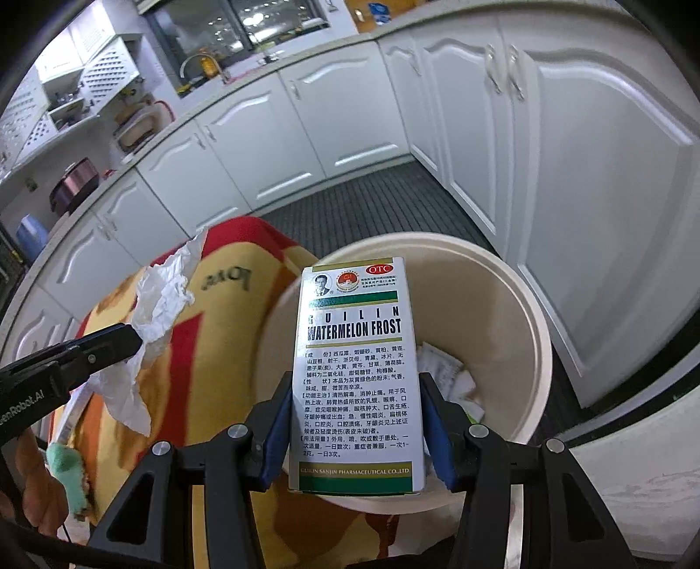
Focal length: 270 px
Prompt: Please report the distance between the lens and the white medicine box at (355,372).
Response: 4 in.

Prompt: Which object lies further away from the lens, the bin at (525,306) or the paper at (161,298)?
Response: The bin.

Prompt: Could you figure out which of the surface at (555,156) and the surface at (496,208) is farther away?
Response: The surface at (496,208).

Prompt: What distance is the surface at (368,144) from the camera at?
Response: 46 in.

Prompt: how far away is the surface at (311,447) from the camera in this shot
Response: 4 in.

